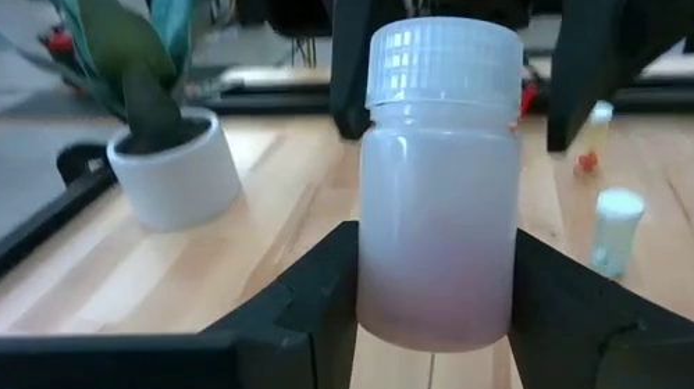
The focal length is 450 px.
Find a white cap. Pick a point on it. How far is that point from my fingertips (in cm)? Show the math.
Where the fingertips would meet: pixel (429, 242), depth ~ 11.0 cm
White cap: pixel (447, 60), depth ~ 8.0 cm
Ahead = object depth - fingertip depth = 8.0 - 11.0 = -3.0 cm
Right of the fingertips ~ 0.0 cm
Down from the fingertips ~ -3.7 cm
Distance = sqrt(ahead**2 + right**2 + down**2) = sqrt((-3.0)**2 + 0.0**2 + (-3.7)**2) = 4.8 cm
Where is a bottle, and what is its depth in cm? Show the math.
Location: (441, 145)
Opposite edges: (435, 351), (443, 19)
Span in the image = sqrt((443 - 435)**2 + (351 - 19)**2) = 332 px
True span ~ 6.0 cm
Depth = focal length * true span / span in the image = 450 * 6.0 / 332 = 8.1 cm
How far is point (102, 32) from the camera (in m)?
0.30
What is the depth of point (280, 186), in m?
0.44
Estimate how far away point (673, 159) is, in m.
0.41
